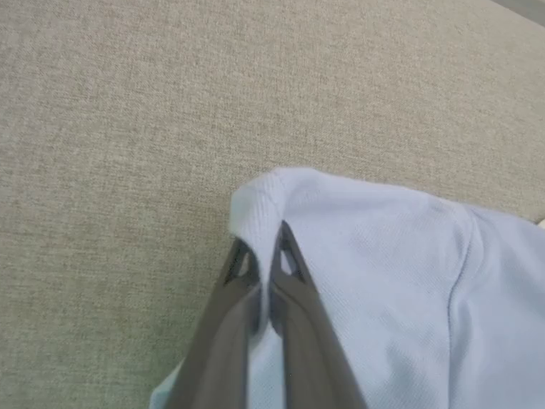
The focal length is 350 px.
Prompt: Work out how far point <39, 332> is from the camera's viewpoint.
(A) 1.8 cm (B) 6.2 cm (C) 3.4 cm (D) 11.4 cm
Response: (D)

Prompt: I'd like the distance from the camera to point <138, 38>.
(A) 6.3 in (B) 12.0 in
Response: (A)

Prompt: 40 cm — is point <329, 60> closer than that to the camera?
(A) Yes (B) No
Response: (A)

